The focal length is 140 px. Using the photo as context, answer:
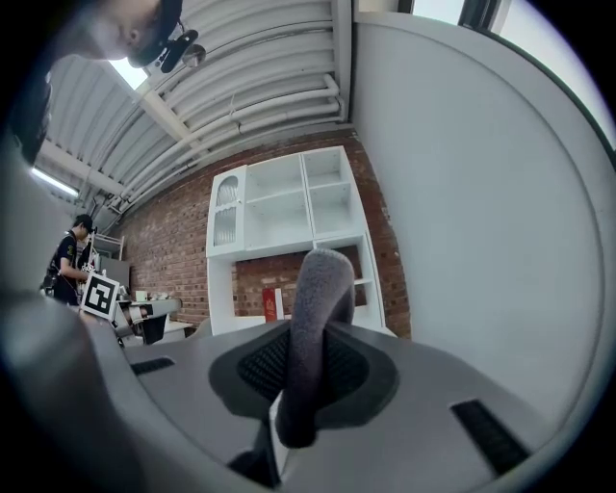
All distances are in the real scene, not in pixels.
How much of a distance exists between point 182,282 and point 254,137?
172.8 centimetres

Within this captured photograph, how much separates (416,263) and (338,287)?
1004 millimetres

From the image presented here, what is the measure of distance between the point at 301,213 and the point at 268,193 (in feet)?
1.173

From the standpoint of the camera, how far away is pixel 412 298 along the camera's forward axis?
0.882 meters

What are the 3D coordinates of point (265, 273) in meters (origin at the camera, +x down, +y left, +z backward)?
(0.217, 0.346, -1.099)

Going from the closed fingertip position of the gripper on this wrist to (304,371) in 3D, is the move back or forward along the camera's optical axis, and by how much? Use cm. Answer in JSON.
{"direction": "back", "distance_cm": 2.6}

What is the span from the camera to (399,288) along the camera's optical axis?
37.80 inches

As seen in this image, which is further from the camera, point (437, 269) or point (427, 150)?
point (437, 269)

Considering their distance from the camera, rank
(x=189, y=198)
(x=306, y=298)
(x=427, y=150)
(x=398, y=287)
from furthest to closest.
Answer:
(x=189, y=198) > (x=398, y=287) > (x=427, y=150) > (x=306, y=298)

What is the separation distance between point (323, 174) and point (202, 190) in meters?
1.407

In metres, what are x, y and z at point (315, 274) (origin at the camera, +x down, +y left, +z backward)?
(0.019, -0.004, -0.096)

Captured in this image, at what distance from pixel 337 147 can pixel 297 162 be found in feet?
1.026

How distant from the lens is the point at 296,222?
108.7cm

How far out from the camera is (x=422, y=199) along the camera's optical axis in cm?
68.2

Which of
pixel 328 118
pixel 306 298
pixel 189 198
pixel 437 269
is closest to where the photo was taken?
pixel 306 298

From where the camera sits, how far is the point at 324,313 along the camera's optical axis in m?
0.091

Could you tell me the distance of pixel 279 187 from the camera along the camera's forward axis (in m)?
1.163

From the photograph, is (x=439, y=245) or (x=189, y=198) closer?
(x=439, y=245)

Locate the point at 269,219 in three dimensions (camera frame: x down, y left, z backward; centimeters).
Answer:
(-21.6, 31.3, -112.1)

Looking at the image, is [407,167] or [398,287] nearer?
[407,167]

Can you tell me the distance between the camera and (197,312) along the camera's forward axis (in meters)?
1.102

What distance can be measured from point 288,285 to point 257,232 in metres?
0.452

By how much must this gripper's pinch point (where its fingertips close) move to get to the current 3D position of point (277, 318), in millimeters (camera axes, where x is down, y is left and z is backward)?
(373, 180, -689)

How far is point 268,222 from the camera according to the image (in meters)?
1.115

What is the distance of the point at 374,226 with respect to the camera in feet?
3.598

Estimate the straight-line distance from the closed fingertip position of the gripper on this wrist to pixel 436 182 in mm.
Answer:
848

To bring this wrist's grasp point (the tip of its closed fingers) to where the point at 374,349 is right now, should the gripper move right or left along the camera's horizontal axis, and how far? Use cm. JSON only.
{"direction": "right", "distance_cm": 3.8}
